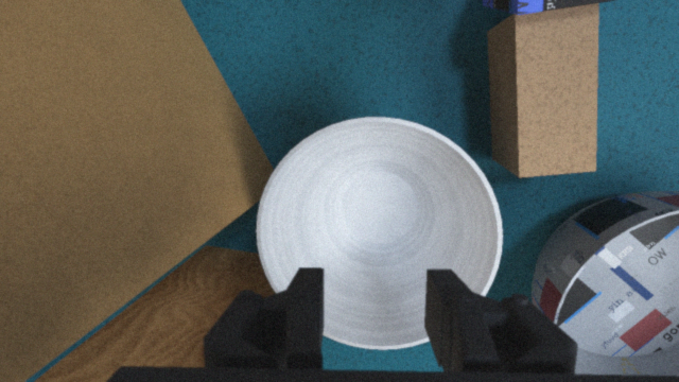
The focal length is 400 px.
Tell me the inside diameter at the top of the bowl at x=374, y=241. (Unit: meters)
0.144
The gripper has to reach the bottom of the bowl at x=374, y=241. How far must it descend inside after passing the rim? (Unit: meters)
0.074
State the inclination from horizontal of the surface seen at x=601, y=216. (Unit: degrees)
85
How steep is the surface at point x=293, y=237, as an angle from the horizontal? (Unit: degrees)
61
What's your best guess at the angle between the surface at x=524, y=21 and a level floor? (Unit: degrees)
0
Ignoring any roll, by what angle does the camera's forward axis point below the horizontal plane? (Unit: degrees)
75
